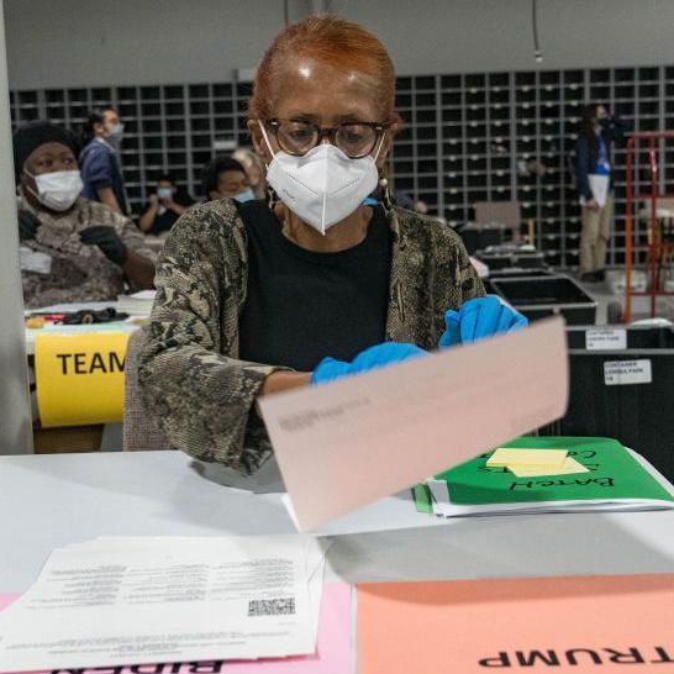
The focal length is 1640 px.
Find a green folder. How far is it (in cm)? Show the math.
Location: (552, 490)
Edges: (431, 490), (656, 479)
Size in the image = √((656 − 431)² + (490 − 479)²) = 225 px
Physical size ≈ 19.8 cm
Depth = focal length × physical size ÷ size in the image = 1640 × 19.8 ÷ 225 = 144.3 cm
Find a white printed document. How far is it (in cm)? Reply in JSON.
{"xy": [161, 604], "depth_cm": 117.5}
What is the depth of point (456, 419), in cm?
112.5
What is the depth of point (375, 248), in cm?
179.9
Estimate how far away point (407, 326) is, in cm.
177.9
